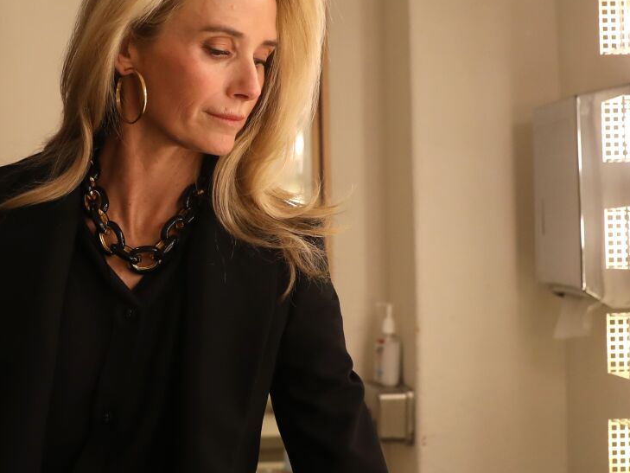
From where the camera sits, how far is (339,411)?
1.44 metres

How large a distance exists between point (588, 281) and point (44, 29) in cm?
142

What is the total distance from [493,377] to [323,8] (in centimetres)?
143

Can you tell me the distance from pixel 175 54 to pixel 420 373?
4.97ft

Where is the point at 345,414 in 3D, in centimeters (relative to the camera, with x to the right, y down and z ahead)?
(3, 21, 144)

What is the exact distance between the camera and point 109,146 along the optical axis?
1.55 metres

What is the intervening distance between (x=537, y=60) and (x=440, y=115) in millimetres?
250

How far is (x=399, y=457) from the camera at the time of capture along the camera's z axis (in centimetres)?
295

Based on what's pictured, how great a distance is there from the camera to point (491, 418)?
2.86 m

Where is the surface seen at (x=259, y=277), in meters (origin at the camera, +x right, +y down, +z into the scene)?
(-0.07, 0.05, 1.43)

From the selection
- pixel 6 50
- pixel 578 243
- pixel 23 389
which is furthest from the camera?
pixel 6 50

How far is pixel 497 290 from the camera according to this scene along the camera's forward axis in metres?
2.86

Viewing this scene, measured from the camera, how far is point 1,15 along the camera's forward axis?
2948mm

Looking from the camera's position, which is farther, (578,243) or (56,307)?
(578,243)

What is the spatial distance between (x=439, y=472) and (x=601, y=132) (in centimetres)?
96

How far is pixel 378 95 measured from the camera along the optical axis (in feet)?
10.1

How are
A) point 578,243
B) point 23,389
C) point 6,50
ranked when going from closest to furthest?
point 23,389 < point 578,243 < point 6,50

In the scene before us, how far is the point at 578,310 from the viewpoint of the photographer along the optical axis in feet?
8.79

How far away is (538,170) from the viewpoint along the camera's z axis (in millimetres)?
2703

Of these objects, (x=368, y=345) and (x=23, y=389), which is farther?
(x=368, y=345)

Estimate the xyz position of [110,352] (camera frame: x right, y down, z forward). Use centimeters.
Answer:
(-24, 14, 141)

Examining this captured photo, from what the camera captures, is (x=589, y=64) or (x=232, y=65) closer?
(x=232, y=65)

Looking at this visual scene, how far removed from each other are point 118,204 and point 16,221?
0.13 meters
